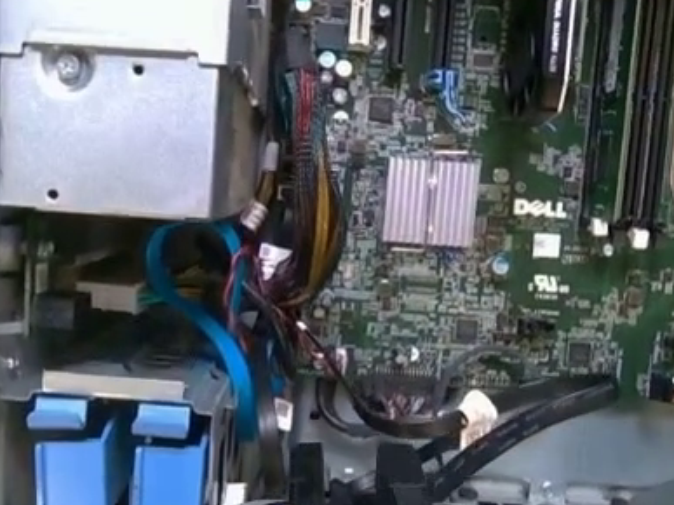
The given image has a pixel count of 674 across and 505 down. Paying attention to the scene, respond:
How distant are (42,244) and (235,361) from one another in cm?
8.0

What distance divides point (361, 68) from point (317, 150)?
0.088 m

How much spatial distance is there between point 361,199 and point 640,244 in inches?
5.19

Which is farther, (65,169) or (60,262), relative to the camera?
(60,262)

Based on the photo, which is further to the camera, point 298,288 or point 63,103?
point 298,288

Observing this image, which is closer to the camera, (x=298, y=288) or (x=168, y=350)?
(x=168, y=350)

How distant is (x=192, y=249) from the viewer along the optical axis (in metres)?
0.281

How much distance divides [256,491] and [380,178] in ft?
0.511

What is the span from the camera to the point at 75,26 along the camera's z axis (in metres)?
0.187

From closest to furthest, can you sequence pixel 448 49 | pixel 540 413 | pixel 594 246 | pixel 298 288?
pixel 540 413 → pixel 298 288 → pixel 448 49 → pixel 594 246

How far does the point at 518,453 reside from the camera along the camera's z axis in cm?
36.8

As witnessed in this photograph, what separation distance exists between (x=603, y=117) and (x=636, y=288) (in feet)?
0.286

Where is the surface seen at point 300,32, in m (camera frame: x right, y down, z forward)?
(-0.015, -0.088, 0.276)

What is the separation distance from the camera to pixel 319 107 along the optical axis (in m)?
0.264

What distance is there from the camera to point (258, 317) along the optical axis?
0.269 meters

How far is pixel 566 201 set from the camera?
13.51 inches

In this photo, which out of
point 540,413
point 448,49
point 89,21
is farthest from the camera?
point 448,49

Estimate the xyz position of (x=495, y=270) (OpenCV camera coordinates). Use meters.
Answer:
(0.076, 0.009, 0.338)

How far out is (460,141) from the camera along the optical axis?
1.108 feet

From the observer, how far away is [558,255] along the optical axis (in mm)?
346

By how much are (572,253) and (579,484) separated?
4.98 inches

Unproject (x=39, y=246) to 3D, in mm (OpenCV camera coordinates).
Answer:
(-97, -2, 218)

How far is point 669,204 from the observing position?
1.130 ft
